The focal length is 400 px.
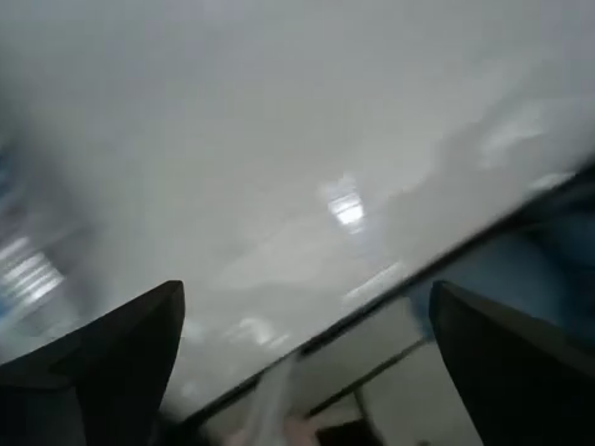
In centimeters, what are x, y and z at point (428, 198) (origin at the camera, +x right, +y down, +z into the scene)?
(9.6, -1.8, 30.5)

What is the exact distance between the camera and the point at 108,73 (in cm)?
17.1

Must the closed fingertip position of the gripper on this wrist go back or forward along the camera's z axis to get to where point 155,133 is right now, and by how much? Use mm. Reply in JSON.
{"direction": "forward", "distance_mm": 84}

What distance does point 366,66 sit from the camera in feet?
0.73

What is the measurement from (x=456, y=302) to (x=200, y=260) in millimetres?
180

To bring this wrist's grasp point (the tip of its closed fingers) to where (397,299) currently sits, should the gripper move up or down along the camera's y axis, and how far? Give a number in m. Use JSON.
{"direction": "down", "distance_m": 0.047}

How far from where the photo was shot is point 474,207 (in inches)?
13.16

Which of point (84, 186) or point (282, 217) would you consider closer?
point (84, 186)

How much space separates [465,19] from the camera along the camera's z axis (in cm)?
23.5

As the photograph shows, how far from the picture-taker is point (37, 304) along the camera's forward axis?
214 millimetres

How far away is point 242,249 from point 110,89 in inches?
4.81

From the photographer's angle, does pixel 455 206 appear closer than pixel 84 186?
No

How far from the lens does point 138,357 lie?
0.07m

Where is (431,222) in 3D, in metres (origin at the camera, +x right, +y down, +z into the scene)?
(0.104, 0.000, 0.321)

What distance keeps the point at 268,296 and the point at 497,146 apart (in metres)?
0.20

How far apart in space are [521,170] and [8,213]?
35.4 cm

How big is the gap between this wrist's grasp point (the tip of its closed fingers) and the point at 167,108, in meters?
0.13

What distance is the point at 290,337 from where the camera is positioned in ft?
1.07

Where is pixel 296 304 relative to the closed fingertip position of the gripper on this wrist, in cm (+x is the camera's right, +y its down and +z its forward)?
(-0.3, 4.2, 19.7)

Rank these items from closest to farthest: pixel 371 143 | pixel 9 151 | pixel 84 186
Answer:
pixel 9 151 < pixel 84 186 < pixel 371 143

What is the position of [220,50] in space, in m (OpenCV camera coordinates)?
(-0.037, -0.081, 0.186)

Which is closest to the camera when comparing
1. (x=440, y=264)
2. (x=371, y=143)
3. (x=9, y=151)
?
(x=9, y=151)

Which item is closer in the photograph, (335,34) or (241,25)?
(241,25)

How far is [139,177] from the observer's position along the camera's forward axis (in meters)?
0.20

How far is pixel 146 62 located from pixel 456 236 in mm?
275

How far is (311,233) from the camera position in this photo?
274 mm

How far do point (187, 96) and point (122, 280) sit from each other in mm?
115
